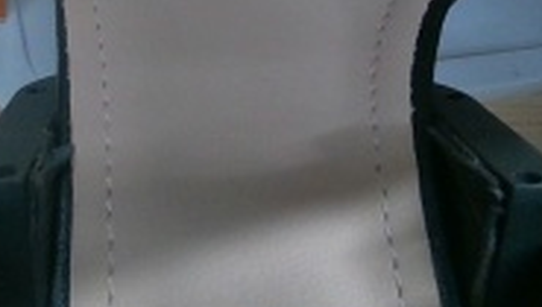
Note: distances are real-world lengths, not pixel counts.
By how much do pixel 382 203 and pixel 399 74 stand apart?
1.7 cm

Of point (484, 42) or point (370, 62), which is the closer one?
point (370, 62)

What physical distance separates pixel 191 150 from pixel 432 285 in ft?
0.109

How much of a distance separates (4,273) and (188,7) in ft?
0.135

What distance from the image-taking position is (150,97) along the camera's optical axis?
0.271 feet

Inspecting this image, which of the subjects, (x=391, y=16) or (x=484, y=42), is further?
(x=484, y=42)

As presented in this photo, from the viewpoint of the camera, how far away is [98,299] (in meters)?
0.074

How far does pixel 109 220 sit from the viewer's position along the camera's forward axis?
7.8cm

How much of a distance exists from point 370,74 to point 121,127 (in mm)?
33

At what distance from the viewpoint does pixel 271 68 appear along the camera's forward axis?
0.274ft

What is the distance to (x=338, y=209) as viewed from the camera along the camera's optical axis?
81 mm

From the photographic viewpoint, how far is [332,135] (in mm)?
83

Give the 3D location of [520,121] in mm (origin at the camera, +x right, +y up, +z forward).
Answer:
(70, 9, 189)

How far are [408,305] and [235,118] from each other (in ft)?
0.101

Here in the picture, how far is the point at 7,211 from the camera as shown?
0.231 feet

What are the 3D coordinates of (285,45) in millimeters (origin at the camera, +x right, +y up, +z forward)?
(2, 14, 84)

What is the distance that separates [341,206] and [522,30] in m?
0.129

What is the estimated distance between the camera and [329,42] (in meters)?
0.084

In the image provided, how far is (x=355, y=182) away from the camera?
0.083 m

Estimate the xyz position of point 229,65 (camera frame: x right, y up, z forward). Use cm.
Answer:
(-0.6, 1.2, 8.3)
